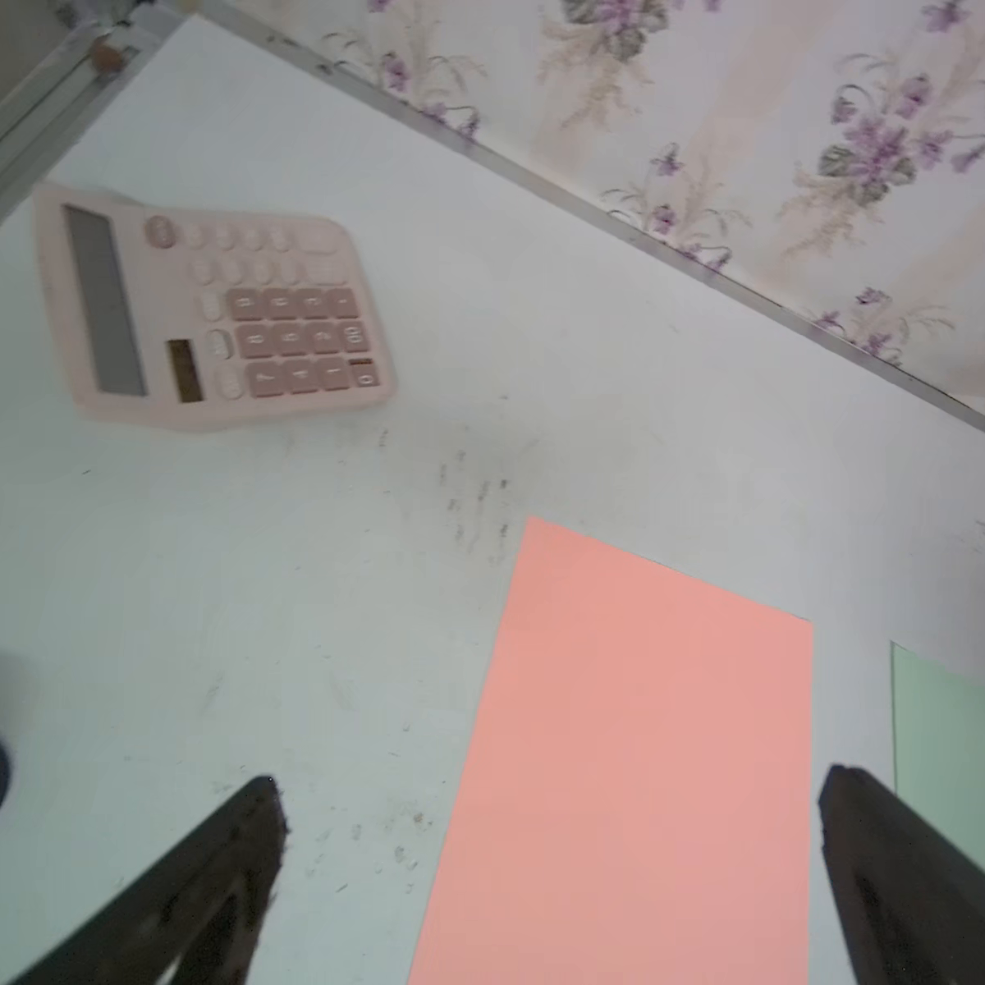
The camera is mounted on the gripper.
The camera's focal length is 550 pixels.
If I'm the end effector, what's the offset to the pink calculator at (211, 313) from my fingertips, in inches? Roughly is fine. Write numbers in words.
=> left: seven inches, then up: one inch, then forward: nine inches
